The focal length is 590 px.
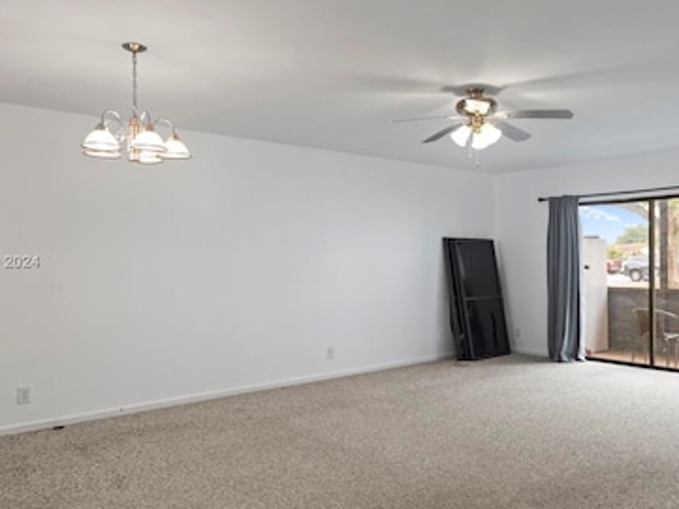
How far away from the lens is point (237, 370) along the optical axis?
5867 millimetres

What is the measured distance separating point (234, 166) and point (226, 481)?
3208 mm

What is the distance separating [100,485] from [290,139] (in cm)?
356

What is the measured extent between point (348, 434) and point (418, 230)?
11.3 ft

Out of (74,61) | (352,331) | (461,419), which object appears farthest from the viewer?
(352,331)

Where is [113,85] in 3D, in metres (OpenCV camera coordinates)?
(-1.50, -1.14, 4.18)

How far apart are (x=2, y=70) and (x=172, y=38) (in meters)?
1.35

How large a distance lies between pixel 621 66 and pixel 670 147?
3159mm

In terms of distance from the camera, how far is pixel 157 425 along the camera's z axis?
4.87 m

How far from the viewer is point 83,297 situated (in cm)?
509

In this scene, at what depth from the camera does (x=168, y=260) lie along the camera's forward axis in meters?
5.49

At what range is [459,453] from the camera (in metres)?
3.89

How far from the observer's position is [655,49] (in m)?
3.24

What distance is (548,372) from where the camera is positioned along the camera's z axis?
6433 millimetres

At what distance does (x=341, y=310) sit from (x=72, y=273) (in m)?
2.72

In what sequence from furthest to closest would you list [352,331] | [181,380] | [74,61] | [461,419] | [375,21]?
[352,331] > [181,380] > [461,419] > [74,61] > [375,21]

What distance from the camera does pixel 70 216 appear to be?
504cm

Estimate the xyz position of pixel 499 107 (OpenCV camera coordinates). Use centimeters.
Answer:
(126, -115, 451)

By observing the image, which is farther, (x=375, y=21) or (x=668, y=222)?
(x=668, y=222)

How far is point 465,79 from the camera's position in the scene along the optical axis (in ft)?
12.7

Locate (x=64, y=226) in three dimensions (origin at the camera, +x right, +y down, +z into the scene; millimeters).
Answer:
(-2186, -225, 5012)

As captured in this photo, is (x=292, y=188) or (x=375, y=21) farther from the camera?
(x=292, y=188)

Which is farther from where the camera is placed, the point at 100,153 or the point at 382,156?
the point at 382,156
